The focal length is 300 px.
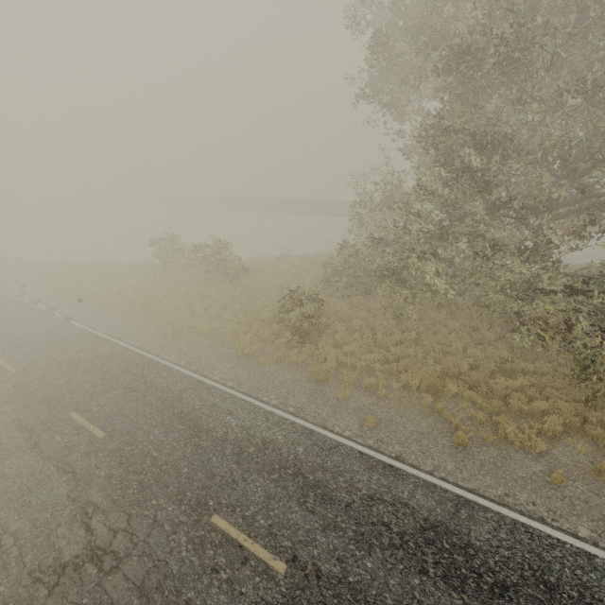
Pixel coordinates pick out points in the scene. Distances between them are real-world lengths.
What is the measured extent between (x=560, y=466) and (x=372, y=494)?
5359 mm

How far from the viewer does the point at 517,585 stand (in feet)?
20.2

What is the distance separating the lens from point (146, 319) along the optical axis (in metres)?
17.6

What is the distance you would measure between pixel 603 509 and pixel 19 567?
1416 cm

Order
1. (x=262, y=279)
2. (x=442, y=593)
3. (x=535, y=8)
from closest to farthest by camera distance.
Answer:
(x=442, y=593), (x=535, y=8), (x=262, y=279)

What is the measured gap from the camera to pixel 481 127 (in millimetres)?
9742

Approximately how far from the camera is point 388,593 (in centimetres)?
620

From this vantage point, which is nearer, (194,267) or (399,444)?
(399,444)

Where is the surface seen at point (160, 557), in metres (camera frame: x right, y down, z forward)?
(-3.32, 5.95, 7.07)

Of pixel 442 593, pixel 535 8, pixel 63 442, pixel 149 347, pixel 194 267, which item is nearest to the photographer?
pixel 442 593

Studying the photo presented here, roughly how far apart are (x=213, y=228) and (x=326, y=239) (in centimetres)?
1620

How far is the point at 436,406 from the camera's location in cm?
1009

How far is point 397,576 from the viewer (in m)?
6.42

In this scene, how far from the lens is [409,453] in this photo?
29.9ft

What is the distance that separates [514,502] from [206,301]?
16.4 m

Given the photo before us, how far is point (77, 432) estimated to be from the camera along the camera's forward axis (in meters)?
10.4

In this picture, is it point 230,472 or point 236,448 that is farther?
point 236,448

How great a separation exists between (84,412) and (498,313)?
1861 cm

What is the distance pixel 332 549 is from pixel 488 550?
345cm

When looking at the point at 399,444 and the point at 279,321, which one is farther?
the point at 279,321
